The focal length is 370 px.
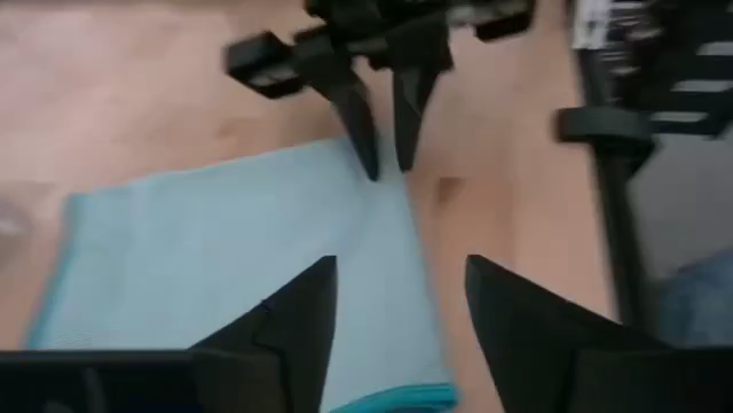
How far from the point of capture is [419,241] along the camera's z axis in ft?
0.707

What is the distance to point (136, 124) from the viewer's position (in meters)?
0.311

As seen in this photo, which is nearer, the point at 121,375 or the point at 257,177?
the point at 121,375

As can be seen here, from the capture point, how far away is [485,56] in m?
0.303

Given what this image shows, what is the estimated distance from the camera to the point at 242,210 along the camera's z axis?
245 millimetres

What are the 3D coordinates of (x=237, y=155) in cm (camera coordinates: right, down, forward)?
(-9.8, -4.1, 27.5)

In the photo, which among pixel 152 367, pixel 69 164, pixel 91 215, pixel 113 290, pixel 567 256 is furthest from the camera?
pixel 69 164

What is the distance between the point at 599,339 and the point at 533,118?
22.9 centimetres

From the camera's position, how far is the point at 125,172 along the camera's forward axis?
27.9cm

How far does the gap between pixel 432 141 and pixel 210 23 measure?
29.6cm

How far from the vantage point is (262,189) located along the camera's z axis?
253 mm

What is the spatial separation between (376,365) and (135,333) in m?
0.136

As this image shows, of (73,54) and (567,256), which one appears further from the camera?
(73,54)

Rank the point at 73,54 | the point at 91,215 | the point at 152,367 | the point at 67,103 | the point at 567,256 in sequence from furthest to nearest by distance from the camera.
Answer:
the point at 73,54, the point at 67,103, the point at 91,215, the point at 567,256, the point at 152,367

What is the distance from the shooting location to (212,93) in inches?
12.69

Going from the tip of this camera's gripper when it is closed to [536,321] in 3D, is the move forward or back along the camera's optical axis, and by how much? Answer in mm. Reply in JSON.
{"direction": "back", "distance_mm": 40}

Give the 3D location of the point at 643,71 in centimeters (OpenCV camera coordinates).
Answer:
(30.1, -15.3, 40.4)

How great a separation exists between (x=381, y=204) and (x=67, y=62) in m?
0.388

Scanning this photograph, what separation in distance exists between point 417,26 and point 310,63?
0.202 ft

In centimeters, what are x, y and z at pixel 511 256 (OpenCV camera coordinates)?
(7.8, 2.5, 20.3)

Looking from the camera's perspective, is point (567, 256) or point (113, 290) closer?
point (567, 256)

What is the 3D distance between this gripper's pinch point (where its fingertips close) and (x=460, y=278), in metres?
0.100

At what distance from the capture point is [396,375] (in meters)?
0.176

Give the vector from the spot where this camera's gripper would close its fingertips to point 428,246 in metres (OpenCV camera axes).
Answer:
(0.024, 0.001, 0.104)

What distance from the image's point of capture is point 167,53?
369mm

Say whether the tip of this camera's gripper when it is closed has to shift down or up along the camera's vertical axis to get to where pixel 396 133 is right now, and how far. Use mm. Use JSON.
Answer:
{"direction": "up", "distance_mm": 62}

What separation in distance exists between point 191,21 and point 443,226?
14.59 inches
